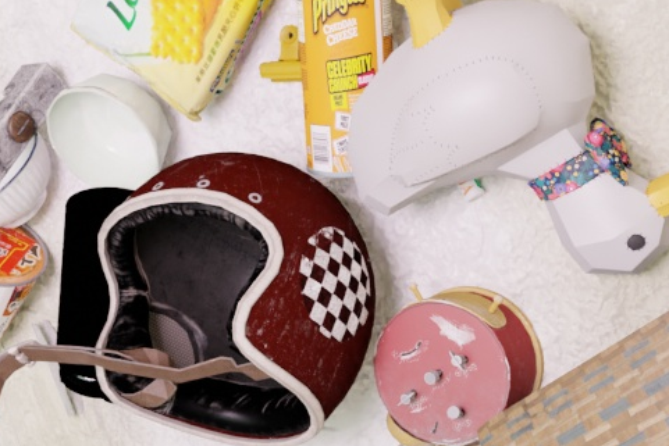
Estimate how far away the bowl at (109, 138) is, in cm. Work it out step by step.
Edge pixels: (46, 131), (173, 131)
Physical span across the line of sight ≈ 11.5 cm
Span in the image = 173 - 46 = 127 px
Focal length ≈ 1280 px
Depth = focal length · physical span / span in the image = 1280 · 11.5 / 127 = 115.9 cm
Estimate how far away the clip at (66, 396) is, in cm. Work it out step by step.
Edge pixels: (37, 321), (80, 414)
Physical span across the line of sight ≈ 10.0 cm
Span in the image = √((80 - 37)² + (414 - 321)²) = 102 px
Depth = focal length · physical span / span in the image = 1280 · 10.0 / 102 = 125.5 cm
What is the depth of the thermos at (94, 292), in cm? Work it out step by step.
Edge pixels: (99, 188), (73, 391)
Physical span across the line of sight ≈ 18.6 cm
Span in the image = √((99 - 73)² + (391 - 188)²) = 205 px
Depth = focal length · physical span / span in the image = 1280 · 18.6 / 205 = 116.1 cm
